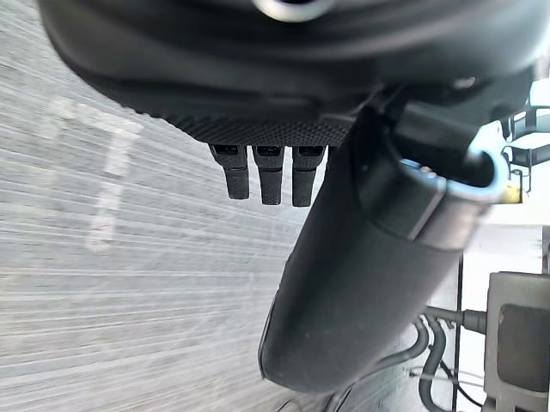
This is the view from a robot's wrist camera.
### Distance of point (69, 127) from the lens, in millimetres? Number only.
478

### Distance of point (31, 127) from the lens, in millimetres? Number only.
437

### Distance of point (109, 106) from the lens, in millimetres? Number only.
527

